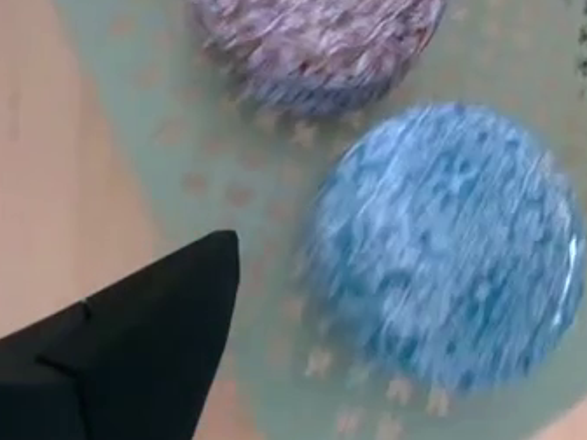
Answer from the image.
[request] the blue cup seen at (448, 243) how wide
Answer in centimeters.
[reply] 6.1 cm
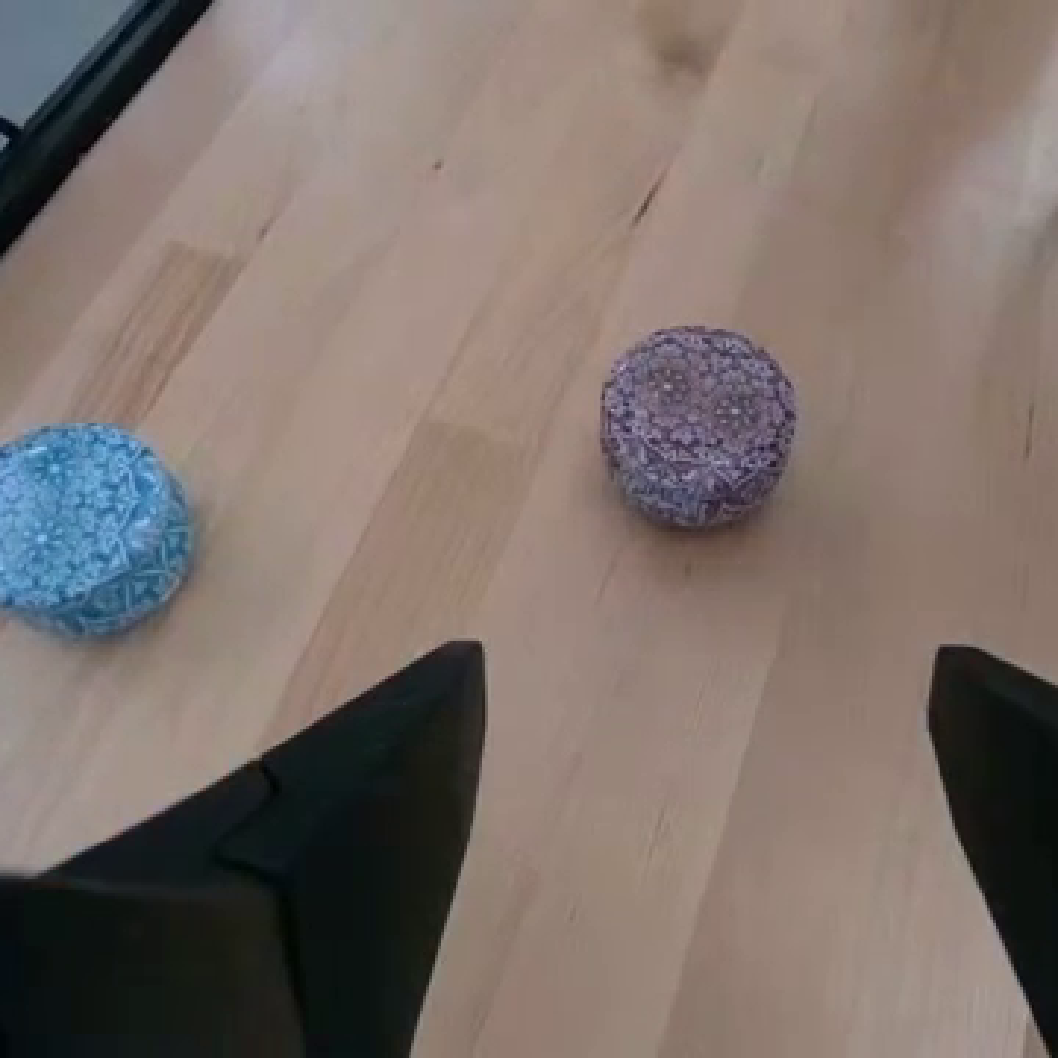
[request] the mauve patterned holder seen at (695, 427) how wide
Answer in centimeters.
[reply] 6.0 cm
